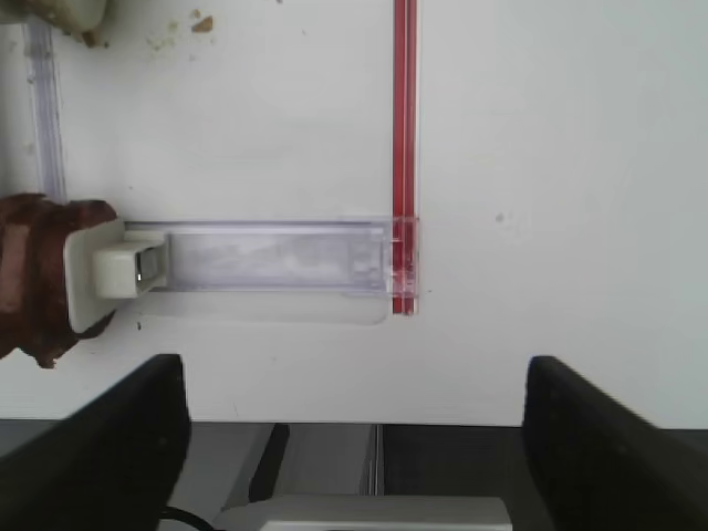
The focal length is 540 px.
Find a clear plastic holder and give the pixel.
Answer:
(256, 266)

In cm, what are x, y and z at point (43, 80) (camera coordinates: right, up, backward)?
(-14.2, 7.6, -24.7)

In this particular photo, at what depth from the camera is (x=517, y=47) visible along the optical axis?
0.237 metres

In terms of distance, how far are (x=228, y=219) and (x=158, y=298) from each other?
0.171 ft

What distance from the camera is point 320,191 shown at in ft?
0.823

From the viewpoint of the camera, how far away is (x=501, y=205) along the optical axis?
9.81 inches

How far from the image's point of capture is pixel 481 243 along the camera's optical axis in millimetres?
253

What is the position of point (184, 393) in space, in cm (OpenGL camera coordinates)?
(-3.7, -3.1, -11.7)

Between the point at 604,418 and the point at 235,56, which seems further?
the point at 235,56

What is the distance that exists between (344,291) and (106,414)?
172mm

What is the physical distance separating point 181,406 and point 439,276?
16.1 cm

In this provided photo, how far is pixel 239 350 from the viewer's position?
10.45 inches

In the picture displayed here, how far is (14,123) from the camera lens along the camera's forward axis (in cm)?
25.1

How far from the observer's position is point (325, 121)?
0.805 feet

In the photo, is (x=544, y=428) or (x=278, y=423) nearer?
(x=544, y=428)

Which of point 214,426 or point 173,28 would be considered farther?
point 214,426

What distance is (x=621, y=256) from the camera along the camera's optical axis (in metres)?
0.251

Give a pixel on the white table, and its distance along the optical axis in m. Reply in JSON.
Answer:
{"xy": [553, 167], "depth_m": 0.246}

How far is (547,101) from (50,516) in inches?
9.19
